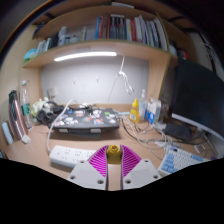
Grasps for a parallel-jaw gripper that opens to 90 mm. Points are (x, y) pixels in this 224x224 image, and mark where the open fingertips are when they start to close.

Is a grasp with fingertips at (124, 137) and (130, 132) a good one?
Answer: Yes

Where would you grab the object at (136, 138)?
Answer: [[122, 135], [131, 133]]

